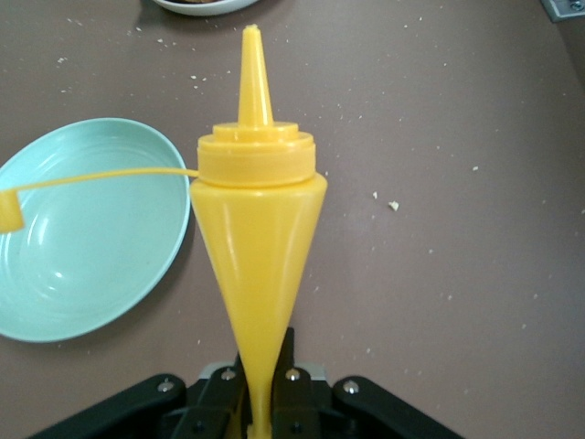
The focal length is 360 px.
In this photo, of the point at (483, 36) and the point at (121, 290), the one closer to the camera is the point at (121, 290).
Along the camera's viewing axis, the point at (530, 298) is 254 mm out.
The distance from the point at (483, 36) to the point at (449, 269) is 249 mm.
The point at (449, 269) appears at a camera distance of 268 mm.
